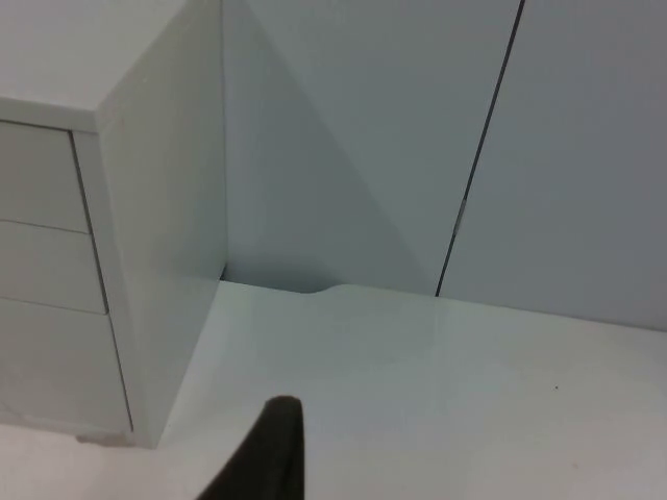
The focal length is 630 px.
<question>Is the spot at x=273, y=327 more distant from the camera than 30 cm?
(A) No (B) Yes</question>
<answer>B</answer>
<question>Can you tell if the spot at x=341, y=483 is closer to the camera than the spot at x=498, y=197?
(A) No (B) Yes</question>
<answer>B</answer>
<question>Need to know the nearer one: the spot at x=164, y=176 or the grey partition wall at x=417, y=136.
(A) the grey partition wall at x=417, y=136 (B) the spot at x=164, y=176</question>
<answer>B</answer>
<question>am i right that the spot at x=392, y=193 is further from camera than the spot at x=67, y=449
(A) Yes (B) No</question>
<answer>A</answer>
